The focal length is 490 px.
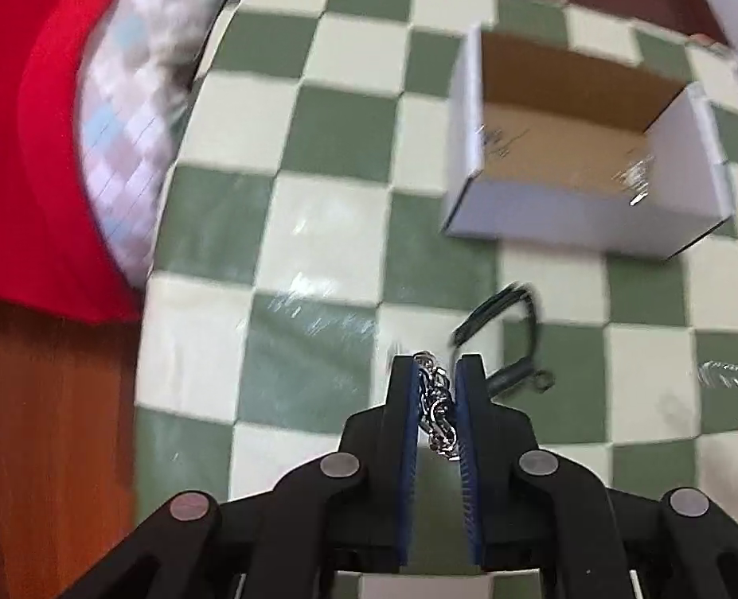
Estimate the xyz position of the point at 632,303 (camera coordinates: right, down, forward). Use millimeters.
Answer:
(177, 6, 297)

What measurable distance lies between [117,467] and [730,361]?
76.9cm

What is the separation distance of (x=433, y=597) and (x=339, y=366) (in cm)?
14.6

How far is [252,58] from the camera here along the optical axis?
13.11 inches

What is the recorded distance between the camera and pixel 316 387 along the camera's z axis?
27.1 centimetres

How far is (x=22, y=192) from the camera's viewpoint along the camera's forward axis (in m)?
0.31

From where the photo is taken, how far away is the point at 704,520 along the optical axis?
0.178 feet

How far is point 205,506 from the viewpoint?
0.07 m

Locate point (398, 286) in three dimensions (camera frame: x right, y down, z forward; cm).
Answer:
(1.8, -0.8, 29.1)

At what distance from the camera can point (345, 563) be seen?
0.228 feet

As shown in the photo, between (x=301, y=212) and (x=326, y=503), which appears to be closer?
(x=326, y=503)

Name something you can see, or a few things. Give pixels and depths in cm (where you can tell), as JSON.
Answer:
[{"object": "heavy silver chain", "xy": [436, 406]}, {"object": "green-and-cream checked worktop", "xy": [303, 211], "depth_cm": 30.1}]

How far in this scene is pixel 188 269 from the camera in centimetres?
28.4

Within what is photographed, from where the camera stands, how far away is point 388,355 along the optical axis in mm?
279

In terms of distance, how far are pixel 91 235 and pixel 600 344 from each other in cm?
39.0

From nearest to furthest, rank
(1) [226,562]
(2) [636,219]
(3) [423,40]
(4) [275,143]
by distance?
1. (1) [226,562]
2. (2) [636,219]
3. (4) [275,143]
4. (3) [423,40]

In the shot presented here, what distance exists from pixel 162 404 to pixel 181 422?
0.01 metres

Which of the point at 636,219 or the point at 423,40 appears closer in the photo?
the point at 636,219
